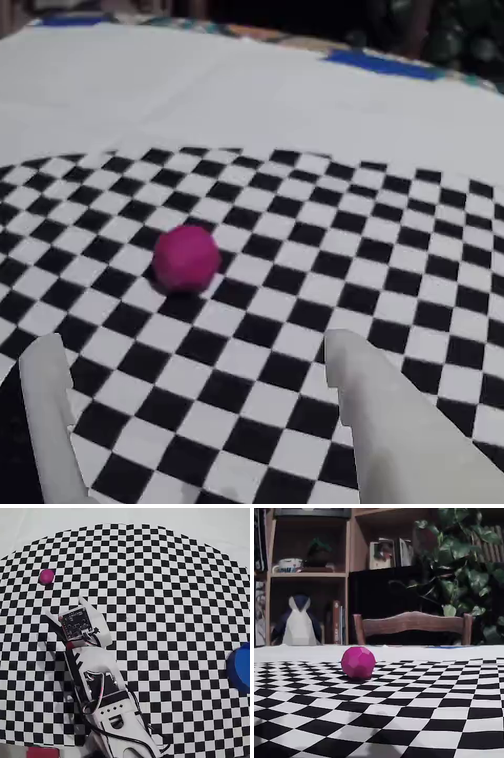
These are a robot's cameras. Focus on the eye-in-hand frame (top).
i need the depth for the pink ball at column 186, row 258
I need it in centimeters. 27.3 cm
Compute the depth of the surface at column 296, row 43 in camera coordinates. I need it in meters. 0.592 m
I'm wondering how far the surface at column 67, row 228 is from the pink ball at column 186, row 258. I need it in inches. 3.9 in
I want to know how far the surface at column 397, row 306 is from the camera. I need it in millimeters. 288 mm
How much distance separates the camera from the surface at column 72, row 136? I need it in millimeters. 414 mm
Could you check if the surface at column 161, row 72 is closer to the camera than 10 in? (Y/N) N
